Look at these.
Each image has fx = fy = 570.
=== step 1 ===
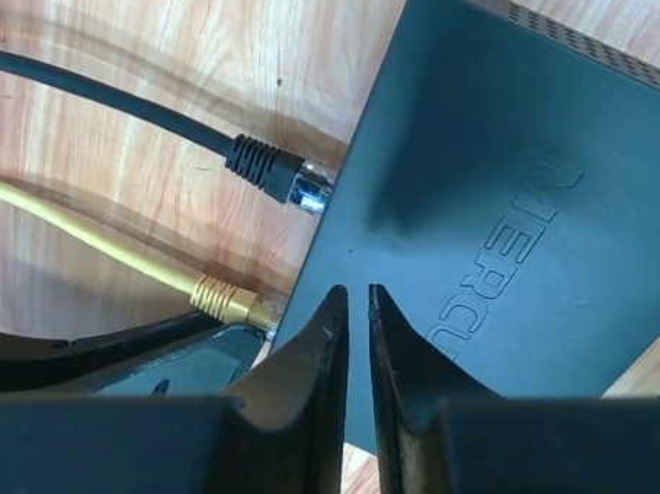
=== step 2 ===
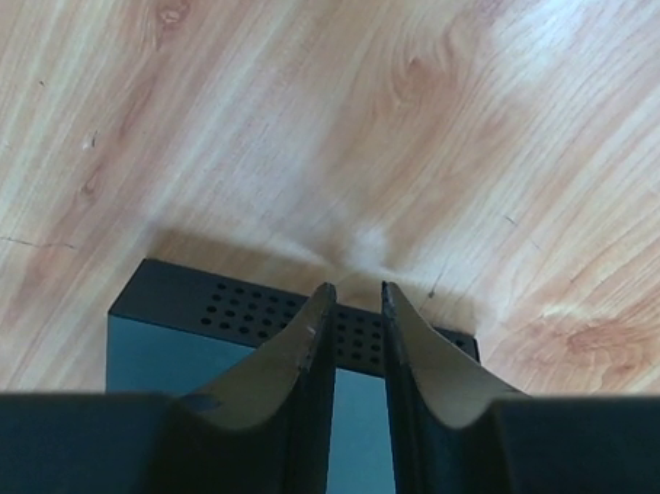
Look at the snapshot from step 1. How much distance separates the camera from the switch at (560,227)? 14.0 cm
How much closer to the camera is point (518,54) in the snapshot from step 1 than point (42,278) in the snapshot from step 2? 5.1 cm
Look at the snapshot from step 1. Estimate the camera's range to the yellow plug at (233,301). 20.6 cm
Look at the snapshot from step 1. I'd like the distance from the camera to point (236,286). 22.0 cm
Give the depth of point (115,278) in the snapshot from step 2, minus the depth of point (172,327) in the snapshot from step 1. -4.7 cm
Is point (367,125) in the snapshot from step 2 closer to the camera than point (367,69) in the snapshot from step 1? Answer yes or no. yes
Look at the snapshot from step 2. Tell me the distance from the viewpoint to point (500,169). 13.7 cm
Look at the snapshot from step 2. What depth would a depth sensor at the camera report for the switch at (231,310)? 15.4 cm
